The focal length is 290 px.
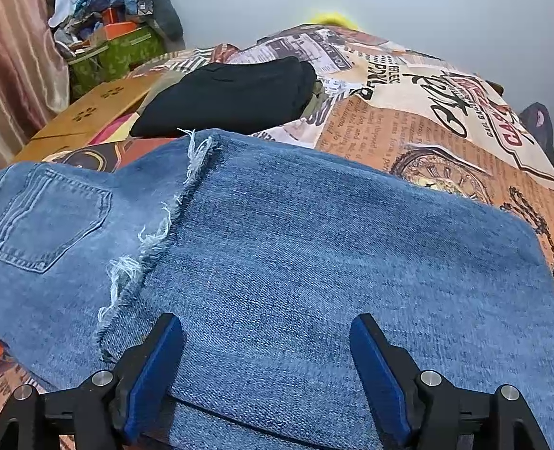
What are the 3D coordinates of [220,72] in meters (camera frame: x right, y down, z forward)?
(-0.094, -0.264, 0.455)

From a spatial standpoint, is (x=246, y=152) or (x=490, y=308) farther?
(x=246, y=152)

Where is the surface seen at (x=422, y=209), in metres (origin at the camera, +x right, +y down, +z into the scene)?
(0.085, -0.010, 0.159)

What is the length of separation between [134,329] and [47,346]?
55 millimetres

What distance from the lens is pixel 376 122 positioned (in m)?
0.332

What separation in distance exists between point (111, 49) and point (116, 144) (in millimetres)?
1312

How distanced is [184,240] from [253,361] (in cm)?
7.2

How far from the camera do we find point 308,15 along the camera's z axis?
1.238 meters

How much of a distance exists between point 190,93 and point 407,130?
311 millimetres

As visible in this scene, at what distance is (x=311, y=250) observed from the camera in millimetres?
146

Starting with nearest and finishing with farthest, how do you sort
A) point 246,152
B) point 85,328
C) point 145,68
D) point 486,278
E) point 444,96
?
point 85,328
point 486,278
point 246,152
point 444,96
point 145,68

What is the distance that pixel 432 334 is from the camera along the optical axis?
0.381ft

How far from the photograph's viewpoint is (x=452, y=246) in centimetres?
15.0

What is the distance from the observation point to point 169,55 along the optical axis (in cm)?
102.6

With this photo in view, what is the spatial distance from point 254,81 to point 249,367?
0.411 metres

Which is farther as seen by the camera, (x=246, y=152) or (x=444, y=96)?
(x=444, y=96)

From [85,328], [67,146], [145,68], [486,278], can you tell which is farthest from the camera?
[145,68]

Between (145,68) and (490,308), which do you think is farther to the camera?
(145,68)

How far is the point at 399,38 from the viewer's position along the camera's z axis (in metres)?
1.186

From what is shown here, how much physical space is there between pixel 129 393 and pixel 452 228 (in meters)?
0.177

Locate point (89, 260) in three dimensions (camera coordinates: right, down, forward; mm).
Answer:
(-107, 18, 144)

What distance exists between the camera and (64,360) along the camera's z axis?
0.335 ft

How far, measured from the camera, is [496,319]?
0.121 meters
